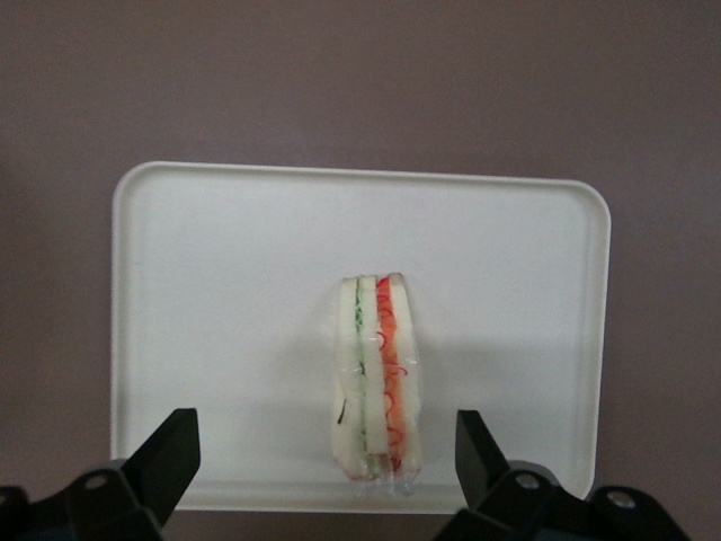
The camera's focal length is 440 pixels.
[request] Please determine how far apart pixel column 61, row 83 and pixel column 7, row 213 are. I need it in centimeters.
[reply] 10.7 centimeters
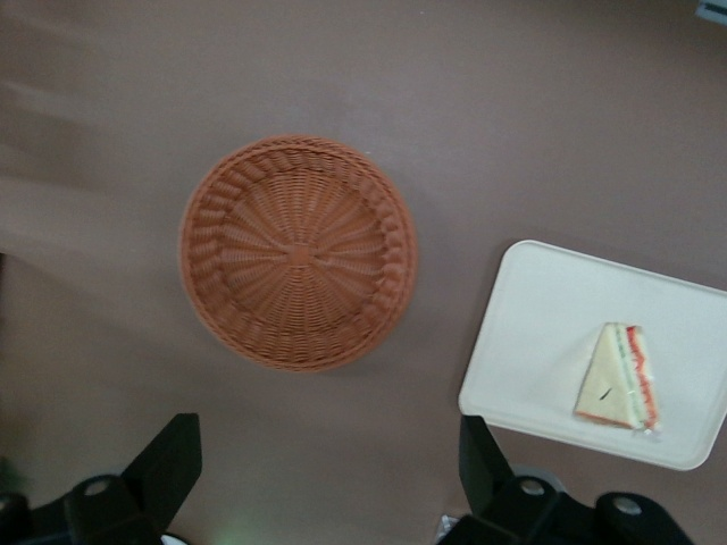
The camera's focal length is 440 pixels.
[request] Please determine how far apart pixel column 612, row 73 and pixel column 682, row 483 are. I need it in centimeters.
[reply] 59.4 centimeters
